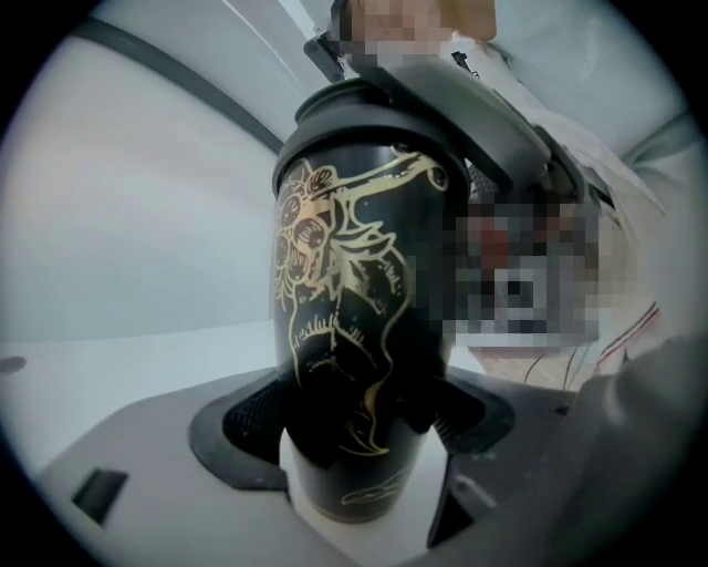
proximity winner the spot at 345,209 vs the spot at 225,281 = the spot at 345,209
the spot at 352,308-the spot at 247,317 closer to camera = the spot at 352,308
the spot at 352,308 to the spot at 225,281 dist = 89.0 centimetres
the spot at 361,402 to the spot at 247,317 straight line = 96.7 centimetres
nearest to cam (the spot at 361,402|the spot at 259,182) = the spot at 361,402
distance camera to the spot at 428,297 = 6.6 centimetres
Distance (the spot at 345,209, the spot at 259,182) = 111.0 centimetres
